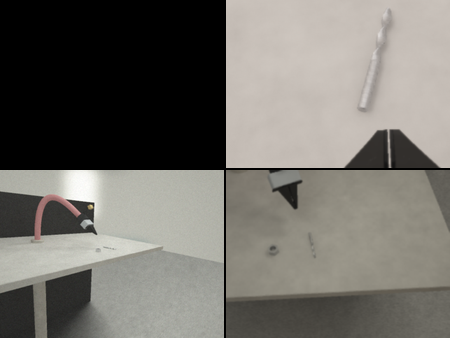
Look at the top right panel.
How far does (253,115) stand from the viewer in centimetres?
28.8

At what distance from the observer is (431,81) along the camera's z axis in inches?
10.87

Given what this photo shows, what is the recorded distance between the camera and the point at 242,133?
0.926 feet

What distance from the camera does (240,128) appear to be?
0.284 m
